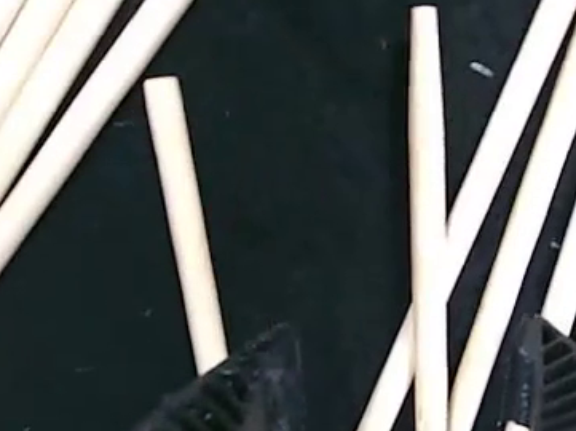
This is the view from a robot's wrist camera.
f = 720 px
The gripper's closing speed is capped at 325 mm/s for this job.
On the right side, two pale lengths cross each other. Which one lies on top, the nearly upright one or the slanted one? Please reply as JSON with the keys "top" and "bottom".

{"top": "nearly upright one", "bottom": "slanted one"}

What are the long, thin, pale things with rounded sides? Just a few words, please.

Wooden sticks, possibly chopsticks

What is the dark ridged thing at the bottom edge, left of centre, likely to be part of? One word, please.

Gripper

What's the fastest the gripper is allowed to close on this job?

The gripper may close at no more than 325 mm/s.

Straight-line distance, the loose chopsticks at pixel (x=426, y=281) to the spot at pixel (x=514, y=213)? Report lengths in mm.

20

